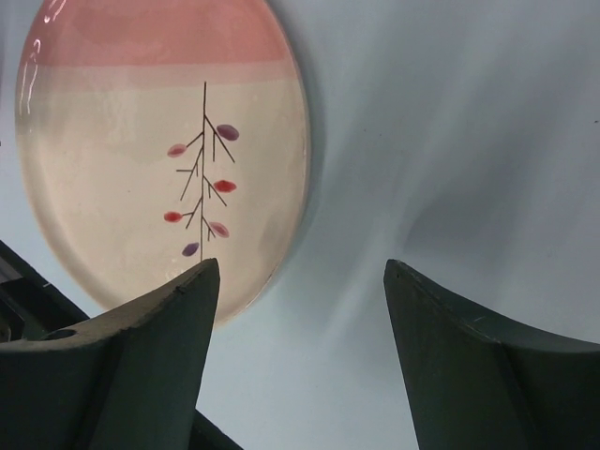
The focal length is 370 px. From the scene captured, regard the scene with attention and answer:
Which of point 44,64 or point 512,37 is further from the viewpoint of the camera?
point 44,64

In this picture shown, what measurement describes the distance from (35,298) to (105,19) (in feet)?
0.737

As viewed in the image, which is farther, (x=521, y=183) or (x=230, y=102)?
(x=230, y=102)

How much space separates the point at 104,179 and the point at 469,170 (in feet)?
0.705

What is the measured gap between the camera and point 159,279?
0.229 metres

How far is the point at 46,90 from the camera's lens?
24.6 cm

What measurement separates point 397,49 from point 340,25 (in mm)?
28

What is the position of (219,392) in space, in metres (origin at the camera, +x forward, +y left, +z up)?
(0.222, 0.047, -0.104)

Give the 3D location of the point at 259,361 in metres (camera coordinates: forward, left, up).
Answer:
(0.205, 0.022, -0.078)

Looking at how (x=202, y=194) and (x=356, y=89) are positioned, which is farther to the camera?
(x=202, y=194)

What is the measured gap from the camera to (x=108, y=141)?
0.762 feet

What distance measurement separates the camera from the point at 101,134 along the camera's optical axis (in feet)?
0.766

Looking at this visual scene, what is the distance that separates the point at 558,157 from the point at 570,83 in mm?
26

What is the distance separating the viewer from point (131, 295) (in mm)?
243

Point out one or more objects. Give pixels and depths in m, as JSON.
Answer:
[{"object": "plate", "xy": [160, 142], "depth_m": 0.213}]

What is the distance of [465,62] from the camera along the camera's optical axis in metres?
0.142

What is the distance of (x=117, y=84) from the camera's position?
22.1cm

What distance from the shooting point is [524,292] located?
142 millimetres
